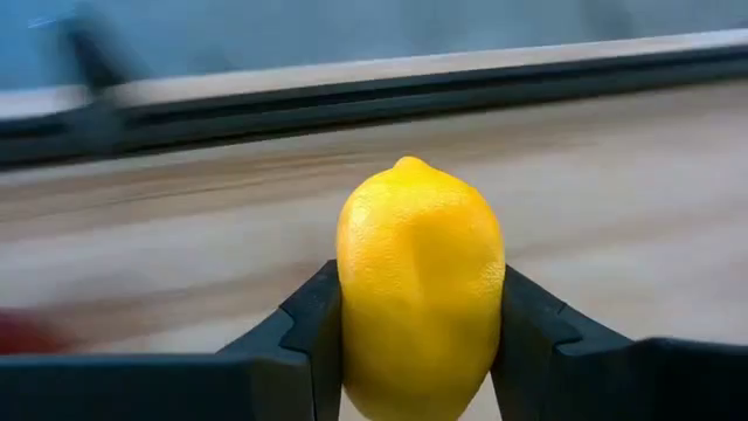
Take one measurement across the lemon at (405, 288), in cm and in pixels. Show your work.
Real span ≈ 3.6 cm
Opposite edges: (341, 288), (503, 288)
Span in pixels = 503 − 341 = 162 px
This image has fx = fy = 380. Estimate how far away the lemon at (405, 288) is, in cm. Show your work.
Depth = focal length × real span ÷ span in pixels = 380 × 3.6 ÷ 162 = 8.4 cm
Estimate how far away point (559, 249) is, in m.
0.225
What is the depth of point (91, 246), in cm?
19.0
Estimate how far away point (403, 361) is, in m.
0.080
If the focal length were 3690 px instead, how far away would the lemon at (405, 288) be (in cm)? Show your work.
Depth = focal length × real span ÷ span in pixels = 3690 × 3.6 ÷ 162 = 82.0 cm
